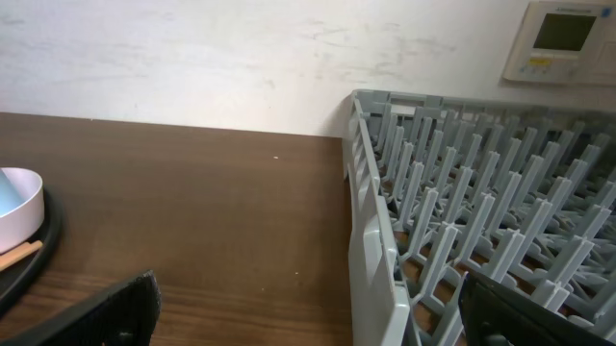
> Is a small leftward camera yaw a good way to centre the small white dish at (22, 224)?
yes
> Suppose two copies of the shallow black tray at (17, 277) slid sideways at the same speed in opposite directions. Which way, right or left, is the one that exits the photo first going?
left
